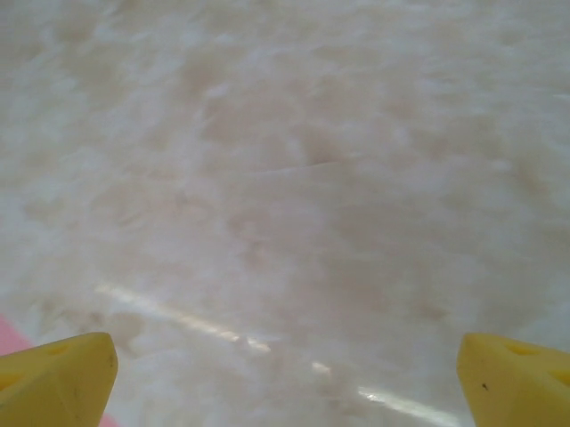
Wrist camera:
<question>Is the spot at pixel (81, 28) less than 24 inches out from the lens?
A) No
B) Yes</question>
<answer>B)</answer>
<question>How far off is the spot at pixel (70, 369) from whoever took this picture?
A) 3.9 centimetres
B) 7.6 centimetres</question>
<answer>B)</answer>
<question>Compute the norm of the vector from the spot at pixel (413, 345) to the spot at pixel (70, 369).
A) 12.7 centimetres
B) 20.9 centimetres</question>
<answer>B)</answer>
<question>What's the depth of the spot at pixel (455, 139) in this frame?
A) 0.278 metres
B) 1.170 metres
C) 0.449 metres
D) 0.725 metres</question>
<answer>A)</answer>
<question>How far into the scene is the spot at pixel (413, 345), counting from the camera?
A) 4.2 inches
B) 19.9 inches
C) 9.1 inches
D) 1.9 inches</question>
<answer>C)</answer>
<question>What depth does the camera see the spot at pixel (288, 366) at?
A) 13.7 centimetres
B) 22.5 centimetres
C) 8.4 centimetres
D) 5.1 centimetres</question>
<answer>B)</answer>
